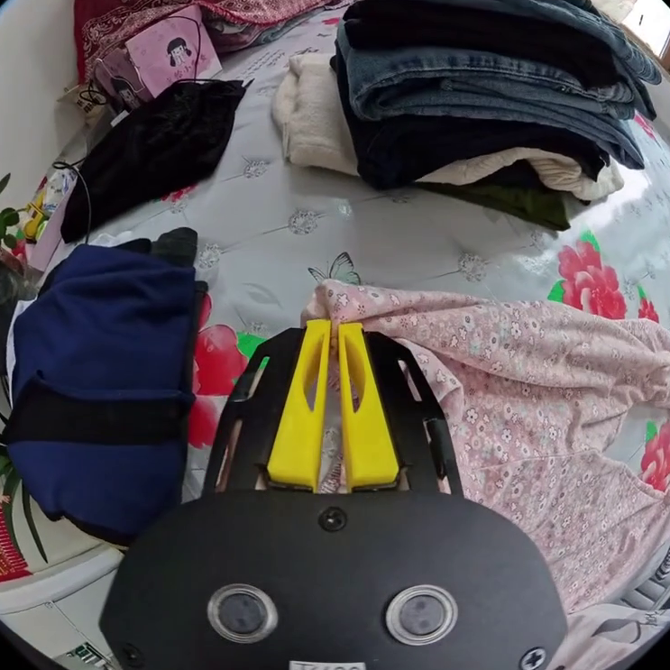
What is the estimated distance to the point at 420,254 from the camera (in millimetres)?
243

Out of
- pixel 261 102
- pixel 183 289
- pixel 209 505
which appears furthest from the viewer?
pixel 261 102

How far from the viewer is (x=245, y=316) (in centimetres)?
24.6

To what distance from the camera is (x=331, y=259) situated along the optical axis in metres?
0.249

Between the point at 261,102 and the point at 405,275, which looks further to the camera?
the point at 261,102

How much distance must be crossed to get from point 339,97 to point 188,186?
0.776 ft

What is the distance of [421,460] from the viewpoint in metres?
0.065

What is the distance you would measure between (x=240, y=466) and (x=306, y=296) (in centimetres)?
19.7

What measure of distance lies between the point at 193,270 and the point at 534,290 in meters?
0.367

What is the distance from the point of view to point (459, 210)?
0.249 m

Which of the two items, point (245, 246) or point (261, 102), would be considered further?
point (261, 102)

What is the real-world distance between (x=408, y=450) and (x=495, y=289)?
234 millimetres

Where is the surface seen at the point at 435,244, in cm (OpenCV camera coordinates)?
(10.6, -9.4, 24.4)

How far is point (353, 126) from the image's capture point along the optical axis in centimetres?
19.5

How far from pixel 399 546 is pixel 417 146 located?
0.262 metres

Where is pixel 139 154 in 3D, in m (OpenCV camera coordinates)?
(-0.287, -0.255, 0.242)

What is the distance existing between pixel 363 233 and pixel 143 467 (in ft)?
0.989

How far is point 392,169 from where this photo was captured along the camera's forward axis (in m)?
0.198

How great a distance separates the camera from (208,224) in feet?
0.886

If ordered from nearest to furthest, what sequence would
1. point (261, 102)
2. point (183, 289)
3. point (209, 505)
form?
point (209, 505)
point (183, 289)
point (261, 102)

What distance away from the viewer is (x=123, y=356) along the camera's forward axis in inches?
7.12

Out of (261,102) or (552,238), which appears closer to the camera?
(552,238)

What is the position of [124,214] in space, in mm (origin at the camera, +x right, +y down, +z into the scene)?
(-337, -186, 292)
